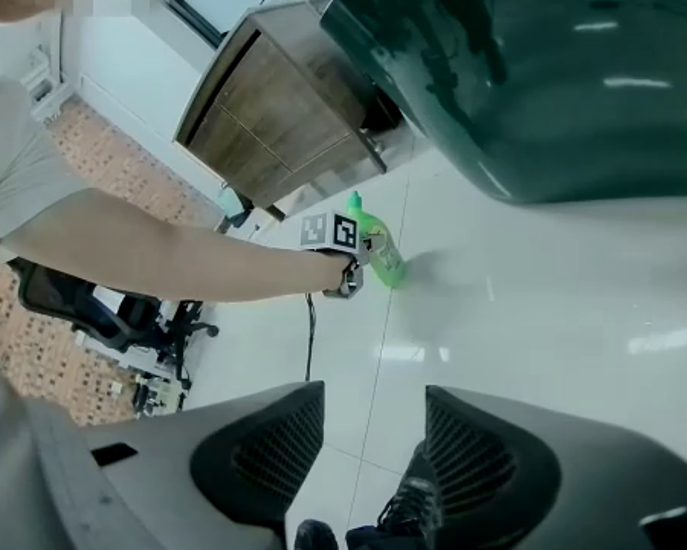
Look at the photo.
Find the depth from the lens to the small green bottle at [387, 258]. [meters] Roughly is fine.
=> 0.50 meters.
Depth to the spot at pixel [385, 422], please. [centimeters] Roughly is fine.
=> 41 centimeters.
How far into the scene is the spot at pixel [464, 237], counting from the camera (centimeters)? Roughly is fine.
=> 49 centimeters.
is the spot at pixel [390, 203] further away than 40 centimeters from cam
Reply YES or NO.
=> YES.
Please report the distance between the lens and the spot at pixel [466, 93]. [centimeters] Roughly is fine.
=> 25 centimeters.
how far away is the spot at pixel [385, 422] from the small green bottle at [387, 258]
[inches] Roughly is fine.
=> 13 inches.
